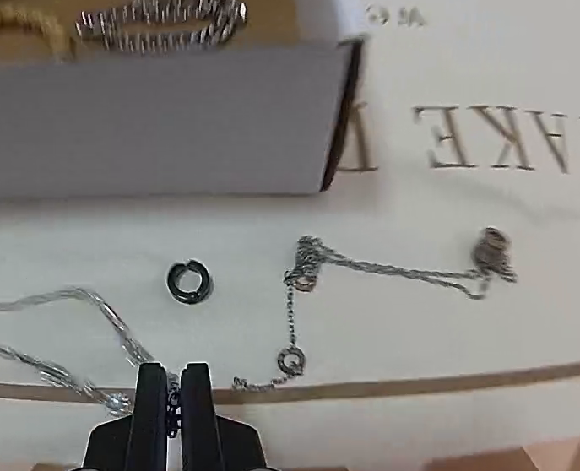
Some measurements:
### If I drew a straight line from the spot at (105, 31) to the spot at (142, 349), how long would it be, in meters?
0.132 m.

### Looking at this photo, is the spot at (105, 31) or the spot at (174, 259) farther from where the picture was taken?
The spot at (105, 31).

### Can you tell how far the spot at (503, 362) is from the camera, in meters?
0.159 m.

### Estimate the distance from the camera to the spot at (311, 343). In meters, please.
0.157 m.

